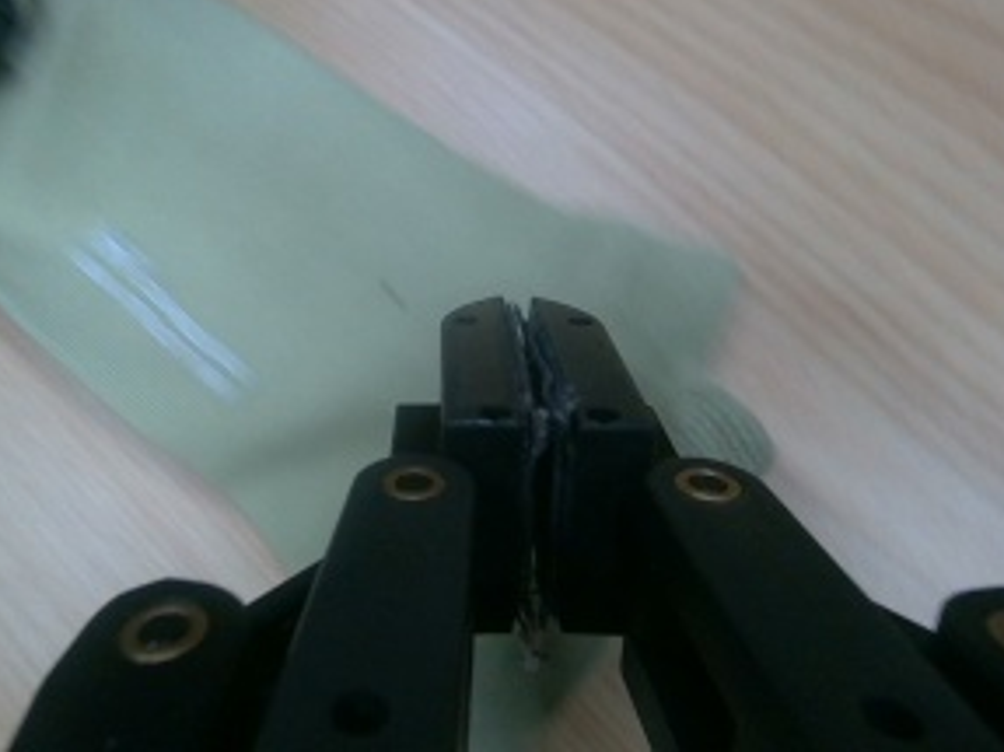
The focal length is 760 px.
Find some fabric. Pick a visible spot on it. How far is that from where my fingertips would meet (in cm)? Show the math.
Where the fingertips would meet: pixel (499, 390), depth ~ 11.2 cm
Fabric: pixel (232, 236), depth ~ 14.7 cm
Forward = object depth - fingertip depth = 14.7 - 11.2 = 3.5 cm
Right of the fingertips ~ -4.9 cm
Down from the fingertips ~ -2.7 cm
Straight-line distance = sqrt(forward**2 + right**2 + down**2) = sqrt(3.5**2 + (-4.9)**2 + (-2.7)**2) = 6.6 cm
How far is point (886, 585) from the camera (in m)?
0.122
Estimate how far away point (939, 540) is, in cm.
12.4
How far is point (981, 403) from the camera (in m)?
0.130
